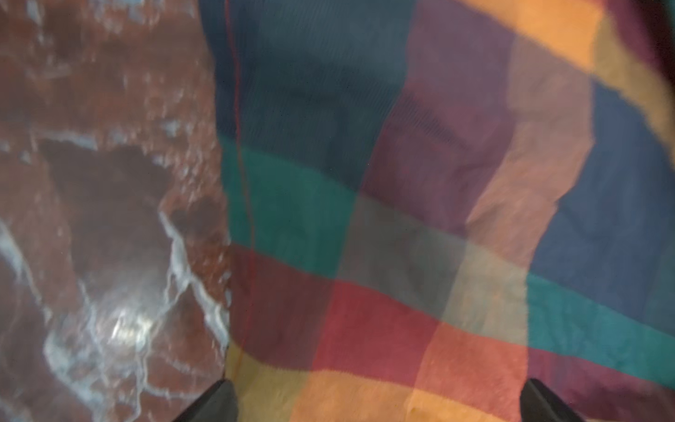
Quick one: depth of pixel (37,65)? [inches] roughly 4.5 inches
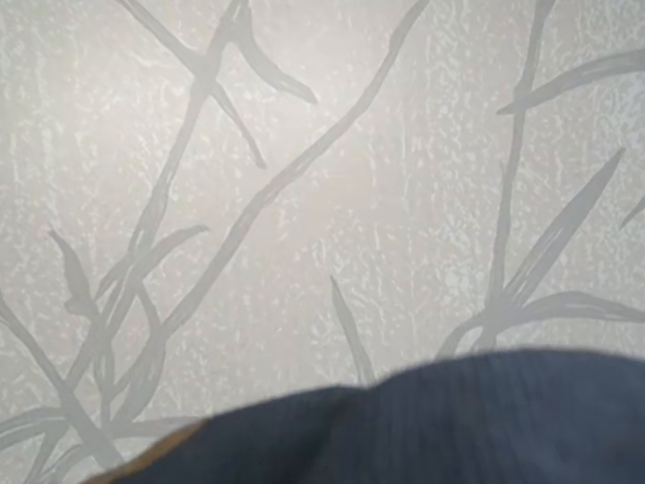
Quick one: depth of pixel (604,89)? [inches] roughly 35.4 inches
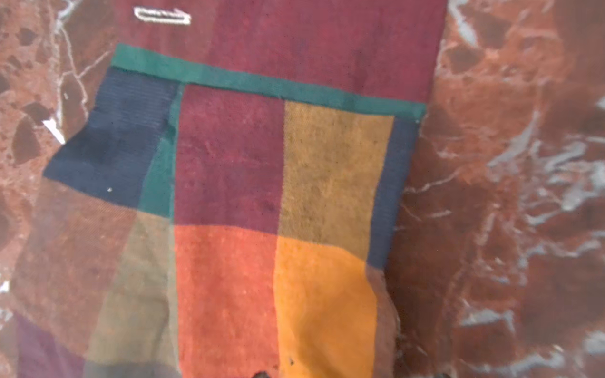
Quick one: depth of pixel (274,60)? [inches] roughly 4.4 inches
